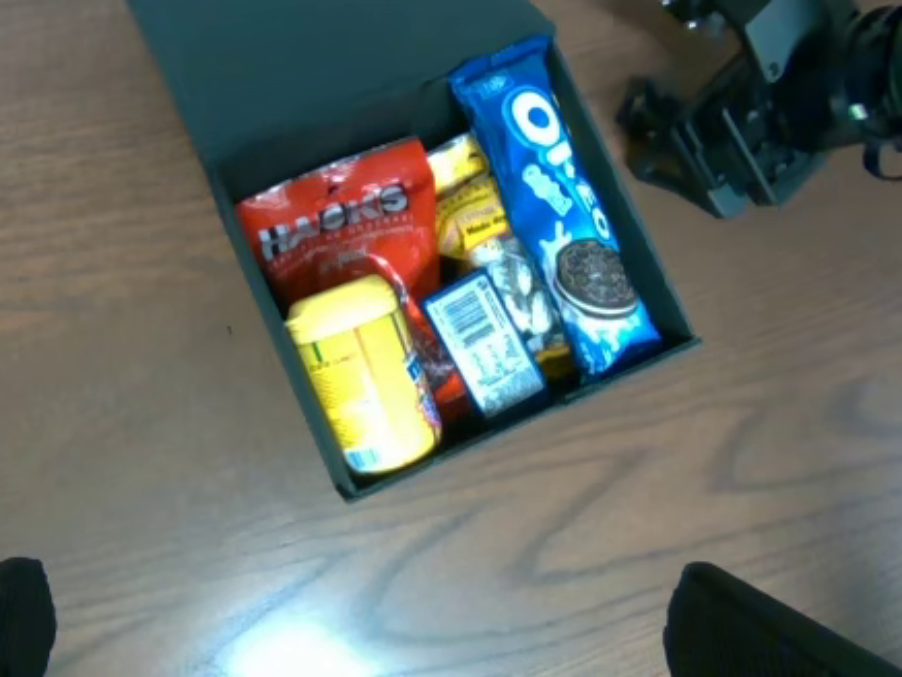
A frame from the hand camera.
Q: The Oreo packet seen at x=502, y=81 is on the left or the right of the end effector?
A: right
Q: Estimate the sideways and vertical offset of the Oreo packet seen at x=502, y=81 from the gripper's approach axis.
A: right 75 millimetres / up 50 millimetres
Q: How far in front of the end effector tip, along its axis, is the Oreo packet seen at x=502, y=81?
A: 293 millimetres
